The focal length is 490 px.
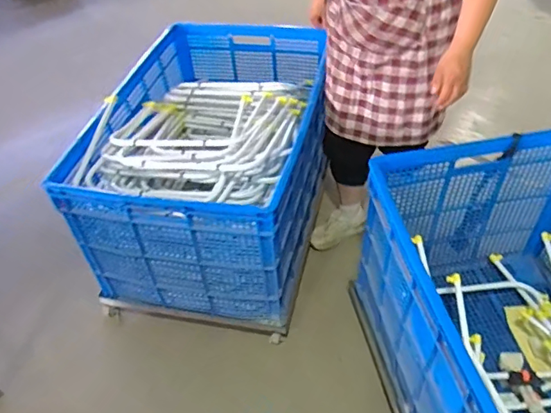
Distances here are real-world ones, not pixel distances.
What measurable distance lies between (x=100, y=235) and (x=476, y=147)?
1.153 m

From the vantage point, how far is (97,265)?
5.454ft

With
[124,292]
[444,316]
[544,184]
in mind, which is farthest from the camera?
[124,292]

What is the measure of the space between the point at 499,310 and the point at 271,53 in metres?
1.365

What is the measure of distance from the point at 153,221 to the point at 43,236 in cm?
92.3

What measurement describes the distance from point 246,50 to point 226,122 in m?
0.488

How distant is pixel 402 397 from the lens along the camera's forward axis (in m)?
1.378

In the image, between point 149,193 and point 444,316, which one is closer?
point 444,316

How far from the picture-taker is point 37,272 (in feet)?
6.501

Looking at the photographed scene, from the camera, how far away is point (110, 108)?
1630mm

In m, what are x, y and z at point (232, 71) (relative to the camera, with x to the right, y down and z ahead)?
(-0.191, -0.586, 2.227)

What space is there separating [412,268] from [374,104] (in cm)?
62.1

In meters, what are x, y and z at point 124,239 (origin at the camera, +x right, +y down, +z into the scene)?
(-0.465, 0.106, 1.504)

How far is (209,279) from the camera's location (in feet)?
5.017

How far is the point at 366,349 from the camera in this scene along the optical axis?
1.535 metres

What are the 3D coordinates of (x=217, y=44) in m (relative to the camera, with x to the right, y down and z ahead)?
(-0.246, -0.677, 2.153)

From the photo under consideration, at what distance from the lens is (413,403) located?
129.8cm

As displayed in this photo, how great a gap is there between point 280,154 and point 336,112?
269 millimetres

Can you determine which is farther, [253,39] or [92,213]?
[253,39]

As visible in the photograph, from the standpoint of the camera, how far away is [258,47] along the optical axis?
215.3 centimetres

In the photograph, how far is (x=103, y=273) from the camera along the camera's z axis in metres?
1.690

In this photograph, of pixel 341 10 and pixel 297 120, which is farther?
pixel 297 120

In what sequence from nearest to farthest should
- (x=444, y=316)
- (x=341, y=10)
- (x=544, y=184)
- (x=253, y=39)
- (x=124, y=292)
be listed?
(x=444, y=316) < (x=341, y=10) < (x=544, y=184) < (x=124, y=292) < (x=253, y=39)
